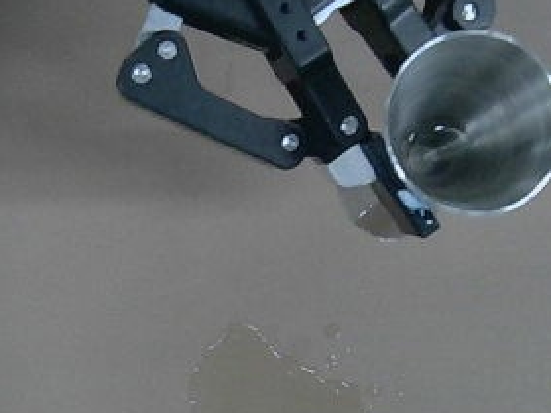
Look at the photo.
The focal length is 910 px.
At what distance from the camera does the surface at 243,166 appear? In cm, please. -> 44.9 cm.
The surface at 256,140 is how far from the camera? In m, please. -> 0.265 m.
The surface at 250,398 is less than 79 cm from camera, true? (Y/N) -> Y.
